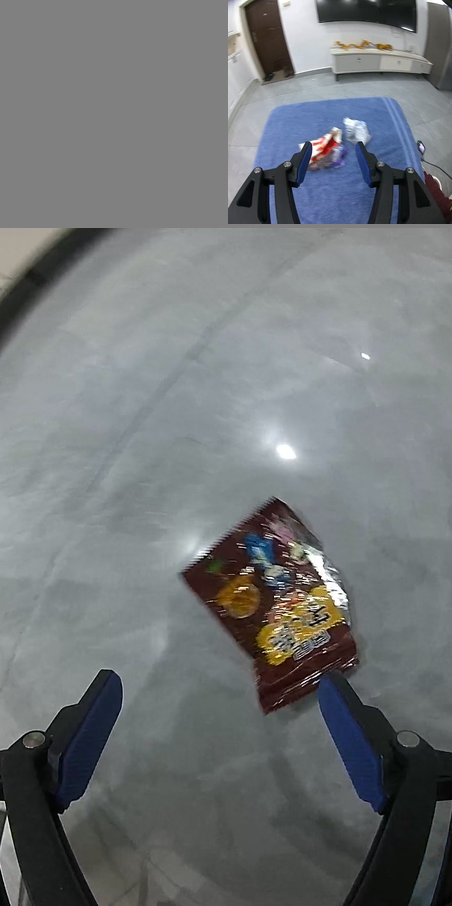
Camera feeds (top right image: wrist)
The white TV cabinet seen at 378,61 is less than 280 cm from camera, true? Yes
The blue cloth seen at 318,197 is less than 10 cm from camera, true? No
The surface at 281,68 is less than 400 cm from camera, true? Yes
